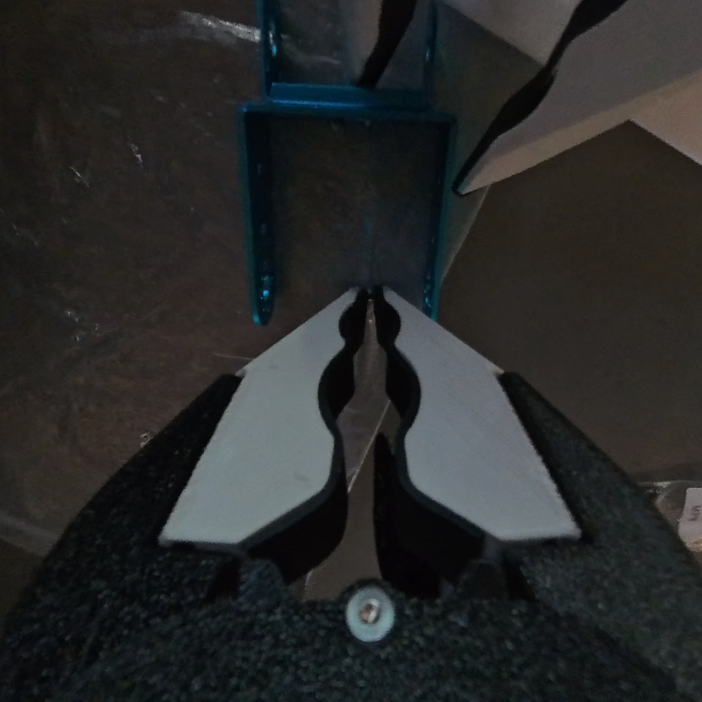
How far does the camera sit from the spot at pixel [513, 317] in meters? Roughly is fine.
Depth: 0.15 m.

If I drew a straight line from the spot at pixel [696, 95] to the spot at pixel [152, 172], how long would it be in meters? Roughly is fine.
That's roughly 0.17 m.

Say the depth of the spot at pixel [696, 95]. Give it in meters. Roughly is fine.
Looks like 0.12 m.

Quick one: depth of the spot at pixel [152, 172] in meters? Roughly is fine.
It's roughly 0.14 m from the lens.

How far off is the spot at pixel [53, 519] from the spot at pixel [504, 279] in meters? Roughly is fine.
The distance is about 0.22 m.

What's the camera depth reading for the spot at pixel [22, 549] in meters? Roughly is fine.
The depth is 0.22 m.

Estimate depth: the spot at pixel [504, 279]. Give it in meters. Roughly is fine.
Approximately 0.15 m.

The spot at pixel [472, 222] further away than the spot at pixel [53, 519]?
no

